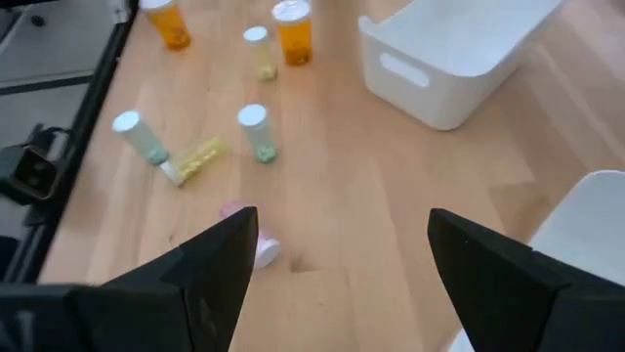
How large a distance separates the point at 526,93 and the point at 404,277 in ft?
0.866

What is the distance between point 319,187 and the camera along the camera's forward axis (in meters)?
0.314

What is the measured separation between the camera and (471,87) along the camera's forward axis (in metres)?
0.277

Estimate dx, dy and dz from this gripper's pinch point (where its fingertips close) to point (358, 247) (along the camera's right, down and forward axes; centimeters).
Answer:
(3.0, 4.4, 16.9)

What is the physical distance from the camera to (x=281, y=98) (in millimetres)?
387

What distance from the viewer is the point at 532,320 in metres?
0.066

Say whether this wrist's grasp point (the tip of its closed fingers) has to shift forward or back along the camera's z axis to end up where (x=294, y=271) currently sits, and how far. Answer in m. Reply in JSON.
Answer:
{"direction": "forward", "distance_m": 0.162}

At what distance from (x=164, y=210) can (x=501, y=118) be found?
0.366 meters

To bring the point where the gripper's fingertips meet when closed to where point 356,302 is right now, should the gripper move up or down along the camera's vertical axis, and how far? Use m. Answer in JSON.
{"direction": "down", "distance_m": 0.082}

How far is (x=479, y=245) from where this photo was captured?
0.272ft

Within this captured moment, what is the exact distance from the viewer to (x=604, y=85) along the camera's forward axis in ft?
1.164

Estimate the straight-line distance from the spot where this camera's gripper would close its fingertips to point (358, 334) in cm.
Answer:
16.8

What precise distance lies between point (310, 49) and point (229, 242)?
0.370 metres

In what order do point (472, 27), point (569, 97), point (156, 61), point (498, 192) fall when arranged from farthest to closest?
point (156, 61) → point (472, 27) → point (569, 97) → point (498, 192)

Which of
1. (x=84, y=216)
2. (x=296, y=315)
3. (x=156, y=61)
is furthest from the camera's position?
(x=156, y=61)

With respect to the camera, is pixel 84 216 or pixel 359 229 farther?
pixel 84 216

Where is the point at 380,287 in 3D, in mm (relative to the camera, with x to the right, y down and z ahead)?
(55, 90, 258)

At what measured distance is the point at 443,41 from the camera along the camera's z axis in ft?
1.315

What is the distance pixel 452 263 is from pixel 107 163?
0.380 metres

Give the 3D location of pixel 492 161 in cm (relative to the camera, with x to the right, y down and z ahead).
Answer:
(17.9, -1.5, 31.4)

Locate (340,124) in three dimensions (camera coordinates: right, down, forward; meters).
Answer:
(0.031, -0.058, 0.357)

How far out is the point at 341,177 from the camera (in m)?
0.318

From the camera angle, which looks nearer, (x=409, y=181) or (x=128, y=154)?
(x=409, y=181)

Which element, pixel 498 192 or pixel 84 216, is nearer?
pixel 498 192

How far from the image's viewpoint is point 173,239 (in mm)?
297

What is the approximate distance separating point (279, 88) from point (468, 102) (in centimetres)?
21.6

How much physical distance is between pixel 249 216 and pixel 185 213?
234 millimetres
